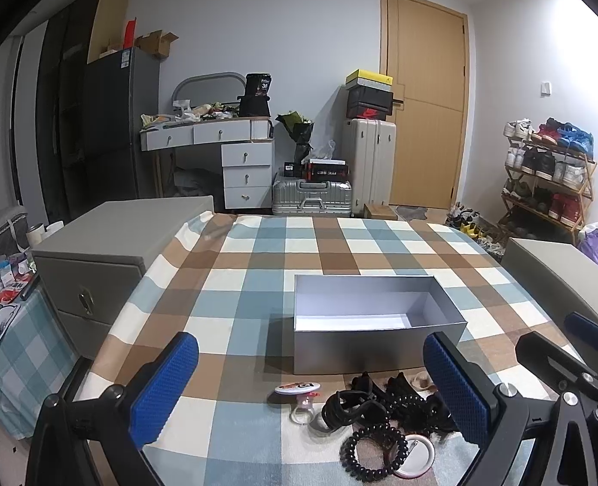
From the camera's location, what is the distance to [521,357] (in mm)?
89

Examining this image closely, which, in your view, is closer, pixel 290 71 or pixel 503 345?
pixel 503 345

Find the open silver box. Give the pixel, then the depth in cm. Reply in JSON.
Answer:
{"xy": [374, 349], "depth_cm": 23.5}

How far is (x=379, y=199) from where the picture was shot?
1784 millimetres

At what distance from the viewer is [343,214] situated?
63.34 inches

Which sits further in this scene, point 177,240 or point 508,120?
point 508,120

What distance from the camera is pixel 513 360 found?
23.5 cm

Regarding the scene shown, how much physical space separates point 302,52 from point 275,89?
1.304 feet

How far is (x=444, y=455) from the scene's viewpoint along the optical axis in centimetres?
14.9

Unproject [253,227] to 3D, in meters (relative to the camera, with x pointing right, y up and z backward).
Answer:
(-0.107, 0.036, -0.611)

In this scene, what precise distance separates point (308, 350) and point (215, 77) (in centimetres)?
219.0

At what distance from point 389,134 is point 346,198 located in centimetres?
55.8

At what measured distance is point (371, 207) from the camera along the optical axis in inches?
66.06

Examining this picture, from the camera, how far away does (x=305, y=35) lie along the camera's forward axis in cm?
167.8

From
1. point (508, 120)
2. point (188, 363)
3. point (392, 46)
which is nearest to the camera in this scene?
point (188, 363)

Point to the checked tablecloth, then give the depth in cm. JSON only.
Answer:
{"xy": [241, 267], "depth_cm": 44.8}

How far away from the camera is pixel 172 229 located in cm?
48.5

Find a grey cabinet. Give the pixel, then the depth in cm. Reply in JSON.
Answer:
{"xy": [108, 259], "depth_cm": 38.6}

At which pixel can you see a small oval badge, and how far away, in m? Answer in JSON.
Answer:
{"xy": [297, 389], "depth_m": 0.205}

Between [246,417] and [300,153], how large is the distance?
196.2cm

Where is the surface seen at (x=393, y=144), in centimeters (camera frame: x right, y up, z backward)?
(62.9, 67.6, -162.1)
